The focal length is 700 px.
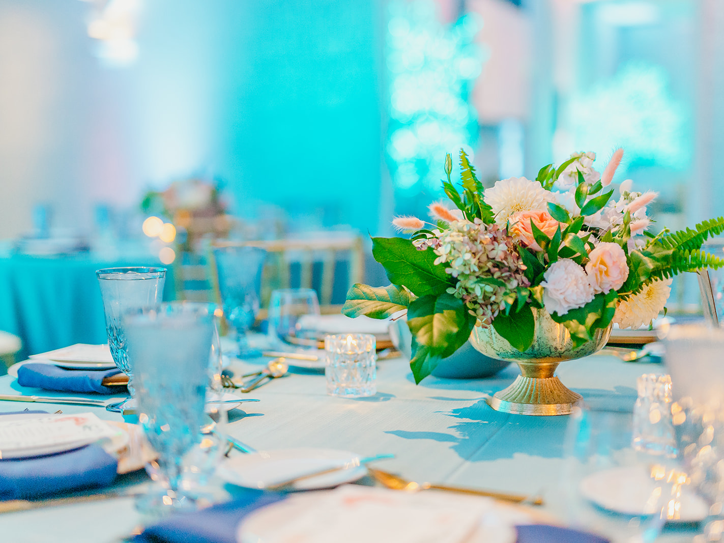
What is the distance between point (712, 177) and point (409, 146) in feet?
7.36

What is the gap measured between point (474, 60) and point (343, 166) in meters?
1.39

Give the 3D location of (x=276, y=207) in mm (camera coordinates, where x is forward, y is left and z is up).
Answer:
(6264, 765, 574)

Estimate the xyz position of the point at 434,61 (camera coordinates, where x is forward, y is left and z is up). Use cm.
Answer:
(523, -55, 157)

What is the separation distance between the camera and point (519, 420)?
88 cm

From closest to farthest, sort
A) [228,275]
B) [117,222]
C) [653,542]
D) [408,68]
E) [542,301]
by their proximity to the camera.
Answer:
1. [653,542]
2. [542,301]
3. [228,275]
4. [117,222]
5. [408,68]

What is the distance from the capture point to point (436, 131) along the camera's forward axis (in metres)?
5.25

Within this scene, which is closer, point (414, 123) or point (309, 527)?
point (309, 527)

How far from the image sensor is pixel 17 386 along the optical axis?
1099 mm

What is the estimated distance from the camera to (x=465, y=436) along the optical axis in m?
0.82

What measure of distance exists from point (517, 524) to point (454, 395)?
502 millimetres

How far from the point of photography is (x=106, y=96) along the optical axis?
20.8 feet

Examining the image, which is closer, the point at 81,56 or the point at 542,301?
the point at 542,301

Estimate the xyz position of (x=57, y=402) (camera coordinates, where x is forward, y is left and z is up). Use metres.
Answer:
(1.00, 0.43, -0.19)

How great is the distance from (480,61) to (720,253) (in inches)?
175

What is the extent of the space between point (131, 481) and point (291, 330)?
71 cm

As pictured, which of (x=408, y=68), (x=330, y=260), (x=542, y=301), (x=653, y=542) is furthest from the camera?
(x=408, y=68)

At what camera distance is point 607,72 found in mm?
7438

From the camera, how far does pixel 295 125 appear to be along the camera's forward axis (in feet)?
21.0

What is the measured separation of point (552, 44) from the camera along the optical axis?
18.5ft

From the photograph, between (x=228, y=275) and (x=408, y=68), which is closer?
(x=228, y=275)

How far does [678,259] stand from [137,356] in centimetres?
64

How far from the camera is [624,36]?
7.98 metres
